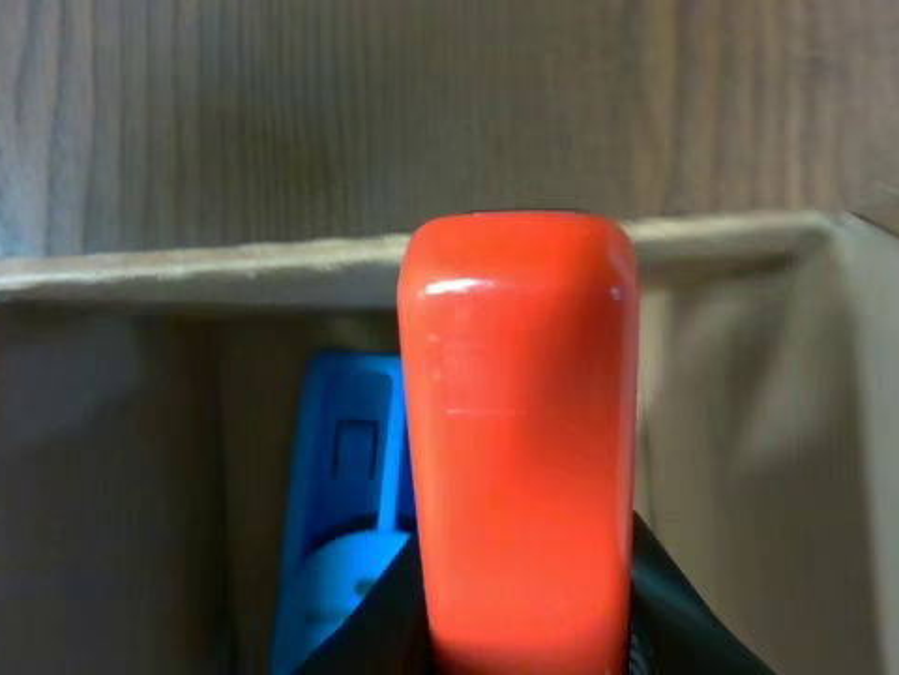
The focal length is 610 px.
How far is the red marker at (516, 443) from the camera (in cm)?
5.3
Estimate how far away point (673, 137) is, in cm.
20.2
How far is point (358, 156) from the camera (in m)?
0.185
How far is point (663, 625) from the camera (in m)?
0.062
